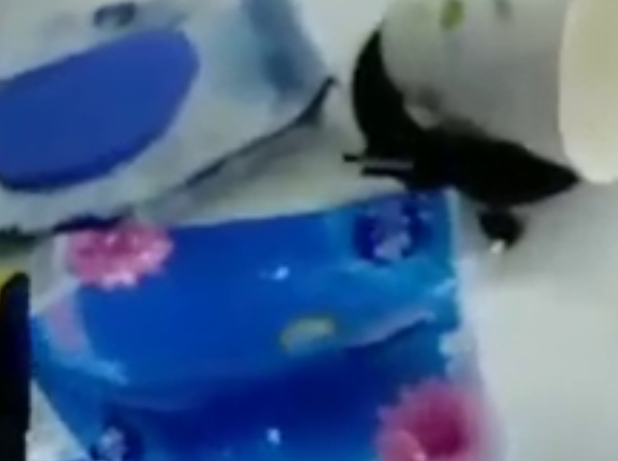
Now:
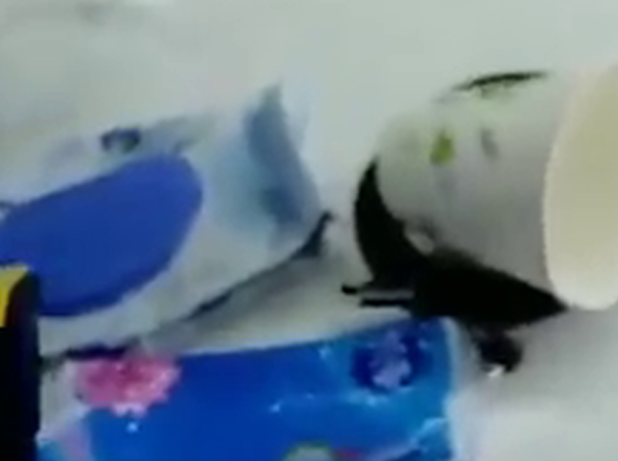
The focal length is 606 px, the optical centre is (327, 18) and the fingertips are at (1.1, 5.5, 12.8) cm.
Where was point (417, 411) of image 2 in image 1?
[421, 280]
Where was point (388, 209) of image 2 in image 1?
[390, 79]
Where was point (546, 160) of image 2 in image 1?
[561, 24]
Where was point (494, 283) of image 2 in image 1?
[497, 154]
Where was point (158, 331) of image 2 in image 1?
[151, 201]
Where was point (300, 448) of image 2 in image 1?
[299, 320]
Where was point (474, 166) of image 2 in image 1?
[485, 29]
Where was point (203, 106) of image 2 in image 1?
out of view
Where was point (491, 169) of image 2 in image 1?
[503, 31]
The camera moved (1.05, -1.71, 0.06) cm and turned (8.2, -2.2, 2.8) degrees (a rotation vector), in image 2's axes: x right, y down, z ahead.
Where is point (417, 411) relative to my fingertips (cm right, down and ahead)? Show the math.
Same point in image 1: (421, 280)
Lens distortion: too large to triangulate
Estimated depth: about 14.6 cm
Right of the camera: about 2.6 cm
Down from the camera: about 11.3 cm
From the fingertips = (right, down, depth) - fingertips = (2.6, 11.3, 14.6) - (1.1, 5.5, 12.8) = (1.5, 5.8, 1.8) cm
Is that point where the fingertips would close? no
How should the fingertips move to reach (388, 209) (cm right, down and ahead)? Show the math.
Same point in image 1: (390, 79)
Lens distortion: too large to triangulate
Estimated depth: about 20.0 cm
Right of the camera: about 2.1 cm
Down from the camera: about 6.6 cm
From the fingertips = (right, down, depth) - fingertips = (2.1, 6.6, 20.0) - (1.1, 5.5, 12.8) = (1.0, 1.1, 7.2) cm
Is that point where the fingertips would close? no
